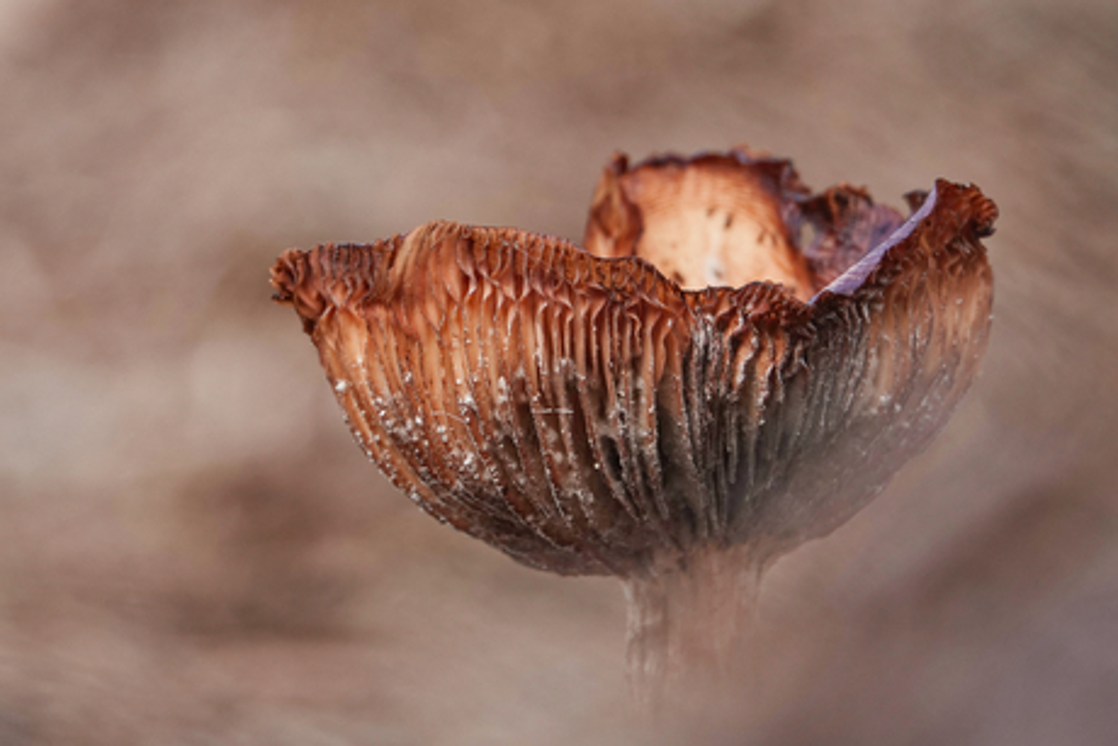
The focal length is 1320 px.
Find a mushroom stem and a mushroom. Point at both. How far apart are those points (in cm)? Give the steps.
Mushroom stem: at (689, 623), depth ≈ 9.7 cm
Mushroom: at (657, 373), depth ≈ 8.0 cm
Gap across the image ≈ 1.9 cm
Depth gap = 9.7 − 8.0 = 1.7 cm
Distance = √(gap across the image² + depth gap²) = √(1.9² + 1.7²) = 2.5 cm
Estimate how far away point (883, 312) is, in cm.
8.1
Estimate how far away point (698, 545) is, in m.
0.09
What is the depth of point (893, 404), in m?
0.08
